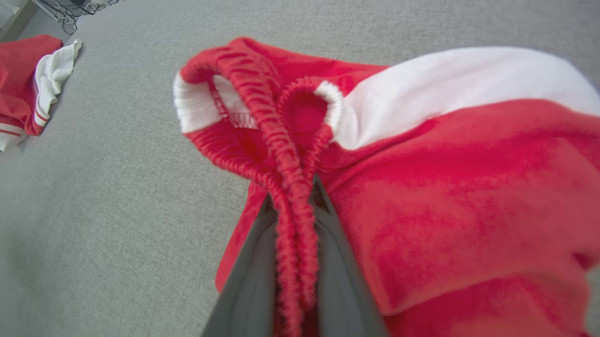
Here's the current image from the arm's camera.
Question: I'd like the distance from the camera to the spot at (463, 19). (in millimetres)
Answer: roughly 147 mm

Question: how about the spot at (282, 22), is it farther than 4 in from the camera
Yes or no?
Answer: yes

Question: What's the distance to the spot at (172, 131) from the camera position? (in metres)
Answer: roughly 0.191 m

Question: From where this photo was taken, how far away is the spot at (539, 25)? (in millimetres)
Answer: roughly 130 mm

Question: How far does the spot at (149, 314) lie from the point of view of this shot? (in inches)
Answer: roughly 5.8 in

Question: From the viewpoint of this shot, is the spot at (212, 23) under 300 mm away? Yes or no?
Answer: yes

